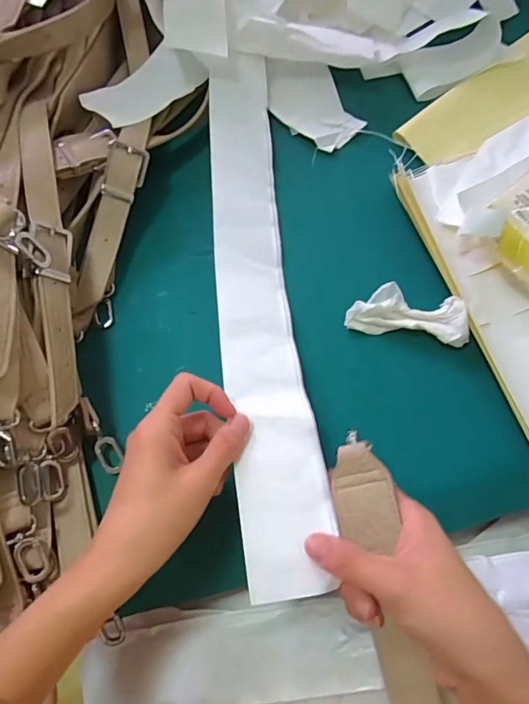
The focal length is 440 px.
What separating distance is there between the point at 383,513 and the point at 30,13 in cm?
56.8

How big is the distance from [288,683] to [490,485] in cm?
21.5

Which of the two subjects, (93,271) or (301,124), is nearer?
(93,271)

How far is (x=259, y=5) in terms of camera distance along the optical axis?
47.6 centimetres

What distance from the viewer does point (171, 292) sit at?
1.307 ft

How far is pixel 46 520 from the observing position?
30.9 centimetres

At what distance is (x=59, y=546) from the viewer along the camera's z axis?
30.9 cm

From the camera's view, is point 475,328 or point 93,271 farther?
point 93,271

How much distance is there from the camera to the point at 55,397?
11.73 inches

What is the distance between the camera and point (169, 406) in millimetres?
280

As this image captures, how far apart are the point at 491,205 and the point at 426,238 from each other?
0.054 m

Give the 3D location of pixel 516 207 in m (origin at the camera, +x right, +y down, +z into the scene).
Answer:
(0.200, -0.114, 0.349)

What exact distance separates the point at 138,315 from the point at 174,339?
0.140ft

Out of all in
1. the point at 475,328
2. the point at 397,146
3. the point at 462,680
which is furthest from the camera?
the point at 397,146

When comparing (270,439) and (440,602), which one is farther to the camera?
(270,439)

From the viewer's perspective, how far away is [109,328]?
386 mm

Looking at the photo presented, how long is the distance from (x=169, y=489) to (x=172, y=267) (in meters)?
0.220

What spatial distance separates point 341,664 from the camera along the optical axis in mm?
284

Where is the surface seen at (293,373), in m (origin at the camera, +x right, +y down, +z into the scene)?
(0.023, 0.016, 0.341)

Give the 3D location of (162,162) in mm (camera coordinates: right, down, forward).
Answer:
(-104, -193, 449)

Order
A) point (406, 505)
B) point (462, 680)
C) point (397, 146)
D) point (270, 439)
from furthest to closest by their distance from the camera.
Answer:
point (397, 146) → point (270, 439) → point (406, 505) → point (462, 680)

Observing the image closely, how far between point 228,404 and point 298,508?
0.082m

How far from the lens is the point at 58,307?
0.331 meters
